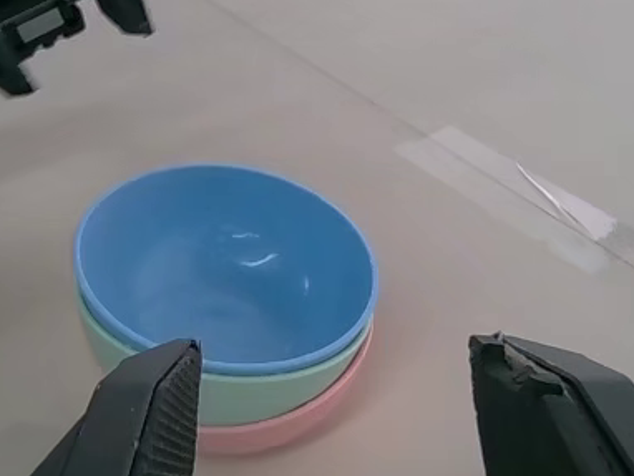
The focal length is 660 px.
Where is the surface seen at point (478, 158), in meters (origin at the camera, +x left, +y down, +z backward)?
(-0.120, -0.058, -0.502)

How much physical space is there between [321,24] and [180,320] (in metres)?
0.445

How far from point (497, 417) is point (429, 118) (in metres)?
0.471

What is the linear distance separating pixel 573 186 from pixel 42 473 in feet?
1.523

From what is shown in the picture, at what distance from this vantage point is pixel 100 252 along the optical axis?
28.5 centimetres

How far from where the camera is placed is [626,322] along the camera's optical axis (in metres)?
0.379

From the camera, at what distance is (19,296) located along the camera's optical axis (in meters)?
0.384

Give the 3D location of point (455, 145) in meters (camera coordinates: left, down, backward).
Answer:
(-0.105, -0.070, -0.513)

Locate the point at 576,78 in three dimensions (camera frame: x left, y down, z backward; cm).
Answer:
(-22.6, -13.8, -59.5)

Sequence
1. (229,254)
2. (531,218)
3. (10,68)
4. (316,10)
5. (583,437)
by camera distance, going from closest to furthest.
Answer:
(583,437), (10,68), (229,254), (531,218), (316,10)

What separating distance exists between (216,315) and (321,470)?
91 millimetres

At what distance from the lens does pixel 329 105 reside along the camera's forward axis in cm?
55.0

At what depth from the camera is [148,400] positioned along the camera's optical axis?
0.240 feet

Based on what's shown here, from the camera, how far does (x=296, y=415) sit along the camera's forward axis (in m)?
0.268

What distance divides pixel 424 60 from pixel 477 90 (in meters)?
0.064

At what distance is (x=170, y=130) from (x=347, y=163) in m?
0.144

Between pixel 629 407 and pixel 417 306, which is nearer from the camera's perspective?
pixel 629 407

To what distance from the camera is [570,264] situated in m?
0.414

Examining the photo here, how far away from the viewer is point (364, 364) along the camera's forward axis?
0.351 metres

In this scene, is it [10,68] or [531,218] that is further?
[531,218]

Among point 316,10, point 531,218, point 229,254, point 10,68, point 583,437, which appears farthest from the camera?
point 316,10

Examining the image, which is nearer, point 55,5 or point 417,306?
point 55,5

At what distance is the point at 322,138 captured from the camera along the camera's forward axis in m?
0.514
